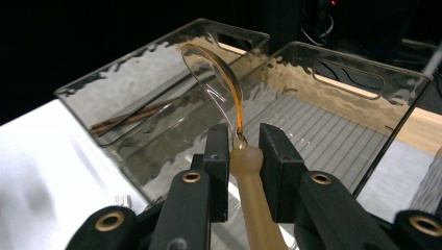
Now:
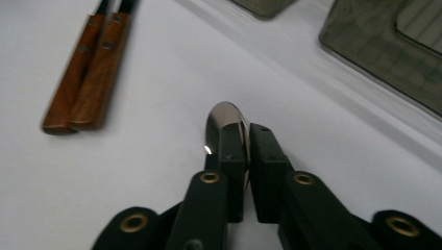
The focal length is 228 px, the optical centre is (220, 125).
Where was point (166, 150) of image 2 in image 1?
out of view
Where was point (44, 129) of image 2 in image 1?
out of view
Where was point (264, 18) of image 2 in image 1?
out of view
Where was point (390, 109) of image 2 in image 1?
out of view
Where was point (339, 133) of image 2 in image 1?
out of view
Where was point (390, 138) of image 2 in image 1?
out of view
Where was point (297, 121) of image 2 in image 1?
out of view
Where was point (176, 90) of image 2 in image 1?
out of view
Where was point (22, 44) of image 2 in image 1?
out of view
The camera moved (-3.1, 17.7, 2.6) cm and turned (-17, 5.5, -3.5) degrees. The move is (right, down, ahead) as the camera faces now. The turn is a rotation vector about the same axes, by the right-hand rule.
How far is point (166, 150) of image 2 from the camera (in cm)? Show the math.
In image 1: out of view, so can't triangulate
Estimated depth ≈ 12.6 cm
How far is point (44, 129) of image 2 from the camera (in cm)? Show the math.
In image 1: out of view, so can't triangulate
Estimated depth ≈ 12.4 cm
